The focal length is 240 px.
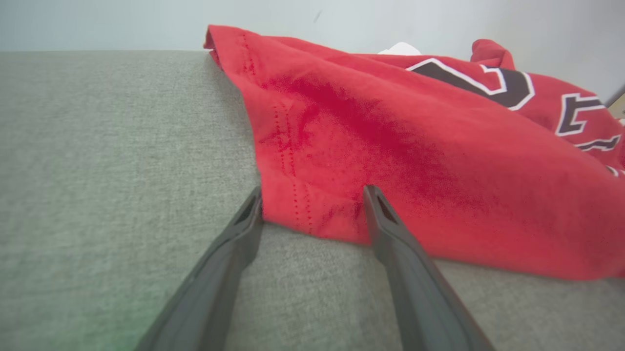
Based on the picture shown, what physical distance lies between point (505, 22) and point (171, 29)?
0.644 meters

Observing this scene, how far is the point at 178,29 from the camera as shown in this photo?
13.13 inches

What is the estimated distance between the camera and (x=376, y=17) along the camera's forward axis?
0.404 metres

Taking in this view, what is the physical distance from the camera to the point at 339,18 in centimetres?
38.9

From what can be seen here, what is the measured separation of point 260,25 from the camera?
0.363 meters

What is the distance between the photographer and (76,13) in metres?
0.282

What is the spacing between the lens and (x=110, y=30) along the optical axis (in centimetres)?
30.8

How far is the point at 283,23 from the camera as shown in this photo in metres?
0.370

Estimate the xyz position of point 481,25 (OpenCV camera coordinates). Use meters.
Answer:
(0.345, -0.333, 0.468)

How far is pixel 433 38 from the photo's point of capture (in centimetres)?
46.3

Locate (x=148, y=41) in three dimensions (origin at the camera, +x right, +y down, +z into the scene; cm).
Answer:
(-24.2, -21.3, 33.3)

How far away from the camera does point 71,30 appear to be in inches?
11.56

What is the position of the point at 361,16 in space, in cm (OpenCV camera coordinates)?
(8.2, -29.1, 39.6)
